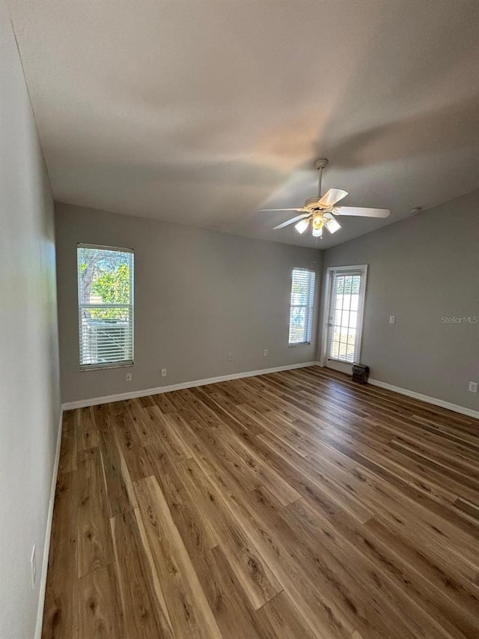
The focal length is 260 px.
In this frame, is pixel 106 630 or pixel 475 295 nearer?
pixel 106 630

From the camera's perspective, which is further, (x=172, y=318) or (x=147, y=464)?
(x=172, y=318)

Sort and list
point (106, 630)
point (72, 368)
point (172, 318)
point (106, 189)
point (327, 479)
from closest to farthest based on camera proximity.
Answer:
1. point (106, 630)
2. point (327, 479)
3. point (106, 189)
4. point (72, 368)
5. point (172, 318)

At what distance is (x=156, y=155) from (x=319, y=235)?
1629 millimetres

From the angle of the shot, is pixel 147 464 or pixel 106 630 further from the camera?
pixel 147 464

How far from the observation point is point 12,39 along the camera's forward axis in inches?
43.4

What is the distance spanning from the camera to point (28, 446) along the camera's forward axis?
1181 millimetres

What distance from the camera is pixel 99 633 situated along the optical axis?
1150 millimetres

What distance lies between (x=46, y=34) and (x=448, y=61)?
2.20 metres

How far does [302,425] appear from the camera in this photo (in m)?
3.10

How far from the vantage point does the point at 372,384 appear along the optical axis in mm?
4633

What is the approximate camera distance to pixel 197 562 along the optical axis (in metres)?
1.48

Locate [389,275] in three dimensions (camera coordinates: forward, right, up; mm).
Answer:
(4414, 2534, 746)

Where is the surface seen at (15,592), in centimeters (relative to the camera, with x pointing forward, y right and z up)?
(84, -72, -87)

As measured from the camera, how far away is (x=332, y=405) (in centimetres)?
369

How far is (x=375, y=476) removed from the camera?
2232 mm

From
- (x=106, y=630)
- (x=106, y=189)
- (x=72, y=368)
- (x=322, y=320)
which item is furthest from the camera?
(x=322, y=320)

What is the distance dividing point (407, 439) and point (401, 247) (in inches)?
116

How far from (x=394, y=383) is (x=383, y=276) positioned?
71.5 inches

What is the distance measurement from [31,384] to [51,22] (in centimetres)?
165

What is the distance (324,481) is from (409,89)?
294 centimetres

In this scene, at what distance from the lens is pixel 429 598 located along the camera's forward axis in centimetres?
134

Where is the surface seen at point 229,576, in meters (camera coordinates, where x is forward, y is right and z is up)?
(1.41, -0.05, -1.38)
